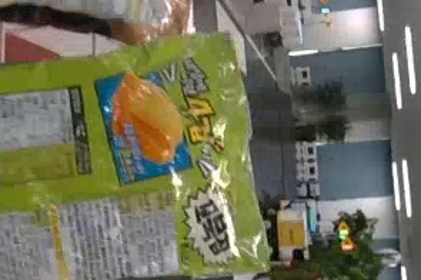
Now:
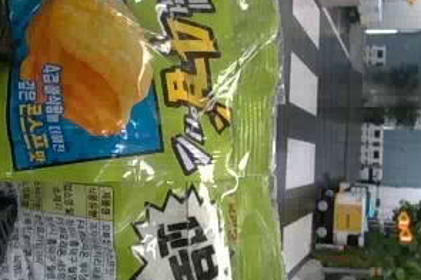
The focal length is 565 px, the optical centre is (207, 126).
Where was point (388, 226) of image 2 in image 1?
[330, 237]
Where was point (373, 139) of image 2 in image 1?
[307, 156]
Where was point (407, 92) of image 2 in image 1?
[334, 108]
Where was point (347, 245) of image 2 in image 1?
[293, 259]
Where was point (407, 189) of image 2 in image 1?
[344, 200]
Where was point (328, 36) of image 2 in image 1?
[254, 62]
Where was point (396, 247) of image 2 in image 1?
[339, 257]
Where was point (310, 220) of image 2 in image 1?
hidden
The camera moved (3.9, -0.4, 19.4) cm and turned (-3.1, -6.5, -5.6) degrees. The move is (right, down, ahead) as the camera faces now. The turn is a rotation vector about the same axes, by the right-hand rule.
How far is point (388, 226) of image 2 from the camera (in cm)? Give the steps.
In image 1: (330, 237)
Lens distortion: small
With the camera's turn undone = (330, 237) rotated by (3.1, 6.5, 5.6) degrees = (387, 223)
Shift in y = 223 - 226 = -3 px, too small to triangulate
Estimated depth: about 701.8 cm
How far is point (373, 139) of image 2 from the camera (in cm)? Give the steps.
In image 1: (307, 156)
Lens distortion: small
With the camera's turn undone = (307, 156) rotated by (3.1, 6.5, 5.6) degrees = (372, 139)
Shift in x = 372 - 373 = -1 px, too small to triangulate
Estimated depth: about 743.6 cm
